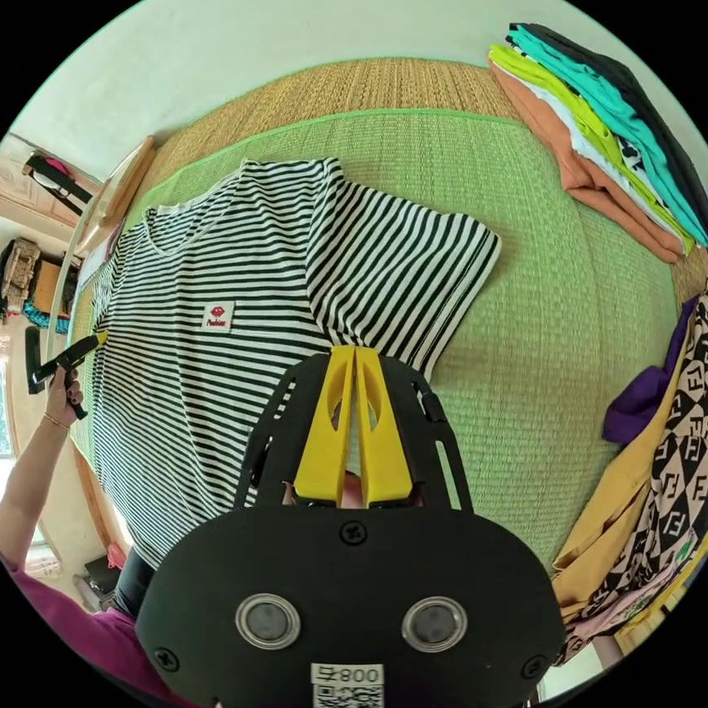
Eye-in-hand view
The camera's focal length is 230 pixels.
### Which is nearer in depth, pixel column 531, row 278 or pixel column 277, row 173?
pixel column 531, row 278

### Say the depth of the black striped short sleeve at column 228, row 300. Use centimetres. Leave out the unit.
25.1

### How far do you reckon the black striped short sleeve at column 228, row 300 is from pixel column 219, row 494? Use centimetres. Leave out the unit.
24.4

